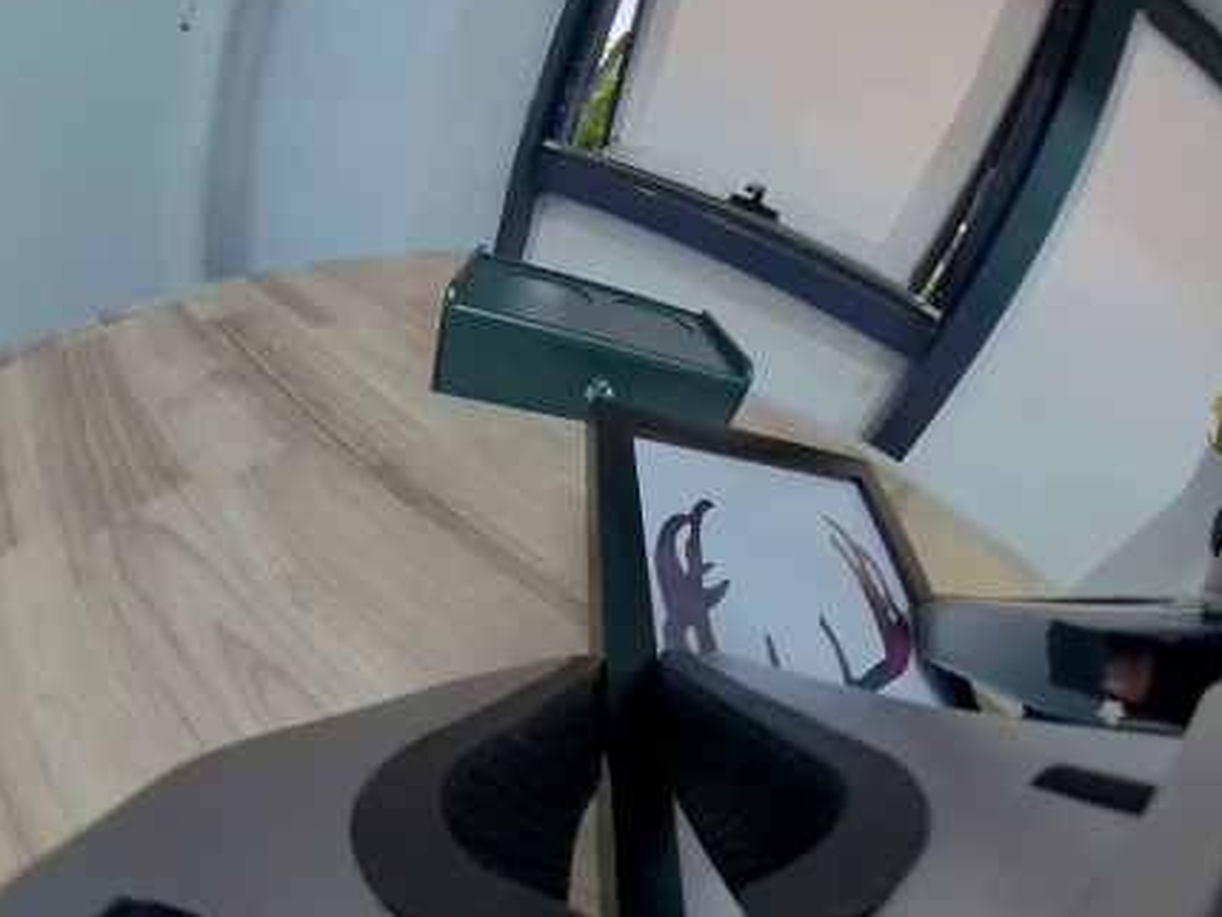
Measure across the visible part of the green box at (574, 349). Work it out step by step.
Real size: about 24.0 cm
Edges: (440, 316), (747, 393)
Size in the image = sqrt((747 - 440)^2 + (393 - 316)^2) = 317 px
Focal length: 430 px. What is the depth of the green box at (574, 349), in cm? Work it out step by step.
Distance = focal length * real size / size in the image = 430 * 24.0 / 317 = 32.6 cm
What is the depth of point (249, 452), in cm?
19.8
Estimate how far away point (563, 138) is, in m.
0.78
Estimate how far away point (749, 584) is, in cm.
13.6
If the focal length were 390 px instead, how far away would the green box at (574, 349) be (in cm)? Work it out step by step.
Distance = focal length * real size / size in the image = 390 * 24.0 / 317 = 29.5 cm
